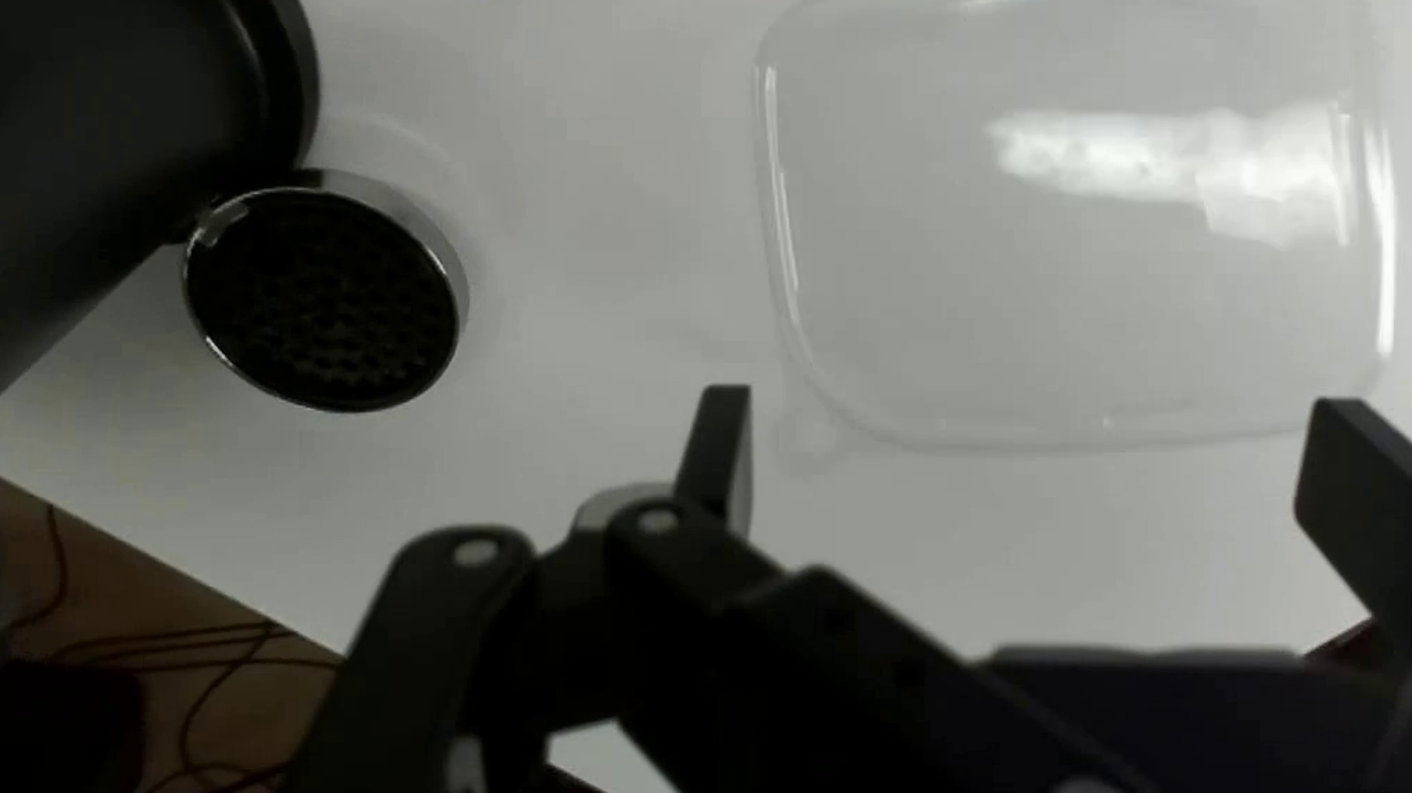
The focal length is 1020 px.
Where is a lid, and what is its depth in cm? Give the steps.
Position in the image: (1080, 193)
Edges: (770, 230), (1388, 162)
Size in pixels = √((1388 − 770)² + (230 − 162)²) = 622 px
True size ≈ 23.2 cm
Depth = focal length × true size ÷ size in pixels = 1020 × 23.2 ÷ 622 = 38.0 cm
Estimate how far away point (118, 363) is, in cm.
40.7
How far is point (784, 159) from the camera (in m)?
0.372
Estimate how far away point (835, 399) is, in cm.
42.7
